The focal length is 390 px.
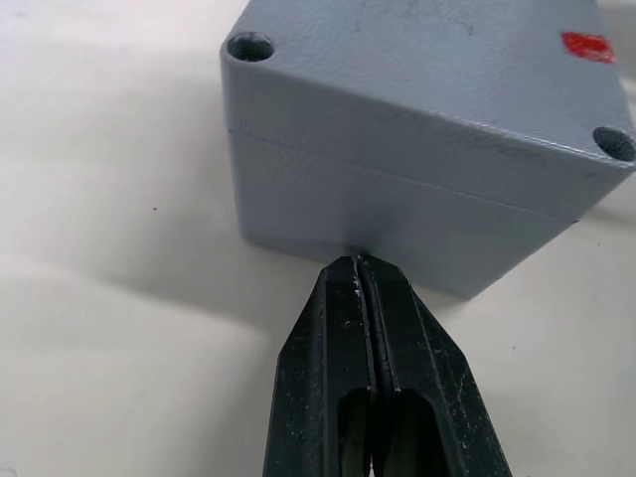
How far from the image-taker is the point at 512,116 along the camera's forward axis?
64 millimetres

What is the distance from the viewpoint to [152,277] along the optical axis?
9.8 centimetres

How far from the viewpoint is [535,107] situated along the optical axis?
66 mm

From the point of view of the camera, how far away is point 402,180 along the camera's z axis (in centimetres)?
7.2

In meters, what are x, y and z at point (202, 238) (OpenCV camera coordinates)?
(-0.032, 0.000, 0.105)

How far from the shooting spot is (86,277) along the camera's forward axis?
0.096m

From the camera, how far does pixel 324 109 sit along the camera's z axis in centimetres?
6.5

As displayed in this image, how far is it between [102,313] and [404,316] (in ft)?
0.233

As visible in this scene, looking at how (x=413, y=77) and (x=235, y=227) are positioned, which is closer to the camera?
(x=413, y=77)

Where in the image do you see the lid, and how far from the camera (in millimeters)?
(427, 60), 69 millimeters

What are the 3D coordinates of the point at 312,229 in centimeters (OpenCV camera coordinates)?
(-0.2, -0.2, 9.1)

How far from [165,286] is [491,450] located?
0.078 metres

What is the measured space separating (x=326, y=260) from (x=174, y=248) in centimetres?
4.0

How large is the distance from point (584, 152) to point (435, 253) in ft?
0.114

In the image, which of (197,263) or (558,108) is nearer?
(558,108)

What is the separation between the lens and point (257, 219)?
0.299 ft

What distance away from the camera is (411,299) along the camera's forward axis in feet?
0.233

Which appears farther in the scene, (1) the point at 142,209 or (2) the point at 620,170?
(1) the point at 142,209
